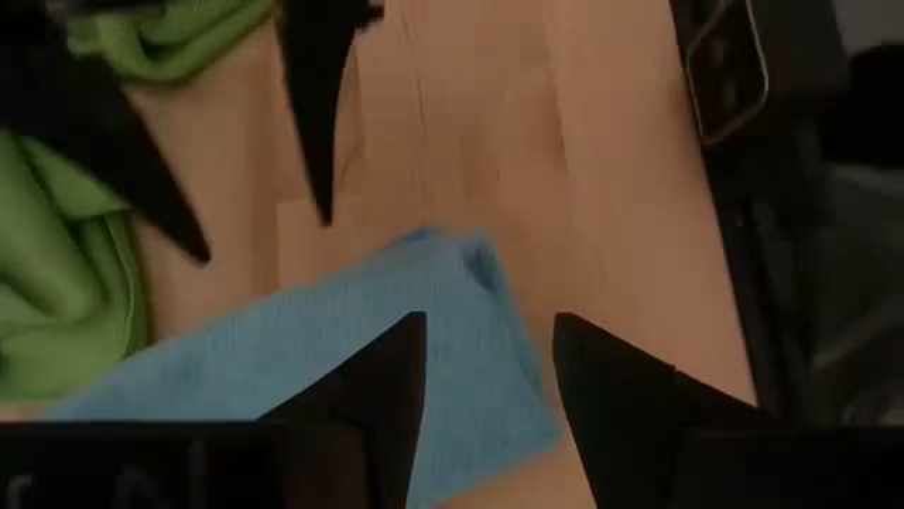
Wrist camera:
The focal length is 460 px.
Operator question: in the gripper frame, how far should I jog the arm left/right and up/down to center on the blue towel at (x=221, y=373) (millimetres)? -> 108 to the left, 54 down
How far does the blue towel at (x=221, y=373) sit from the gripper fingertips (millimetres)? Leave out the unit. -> 136
